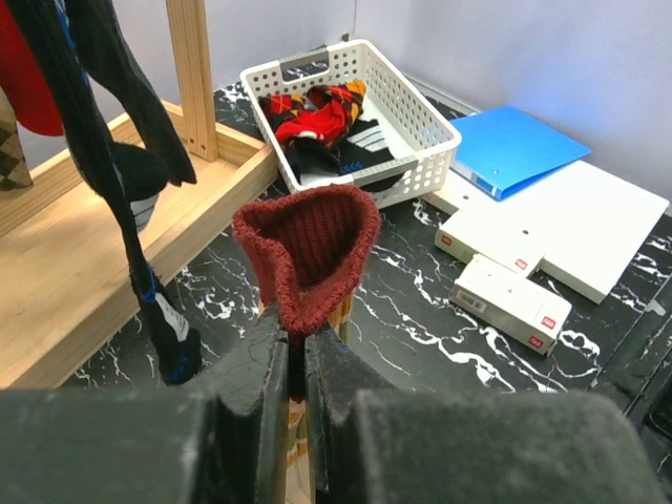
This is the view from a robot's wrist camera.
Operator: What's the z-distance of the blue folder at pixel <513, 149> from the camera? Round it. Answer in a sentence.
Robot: The camera depth at the blue folder at pixel <513, 149> is 66cm.
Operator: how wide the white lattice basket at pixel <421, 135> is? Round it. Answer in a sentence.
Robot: The width across the white lattice basket at pixel <421, 135> works out to 21cm.
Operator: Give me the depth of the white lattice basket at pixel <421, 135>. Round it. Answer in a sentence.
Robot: The white lattice basket at pixel <421, 135> sits 62cm from the camera.
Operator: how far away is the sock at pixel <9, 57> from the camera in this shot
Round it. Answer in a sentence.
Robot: The camera depth at the sock at pixel <9, 57> is 41cm.
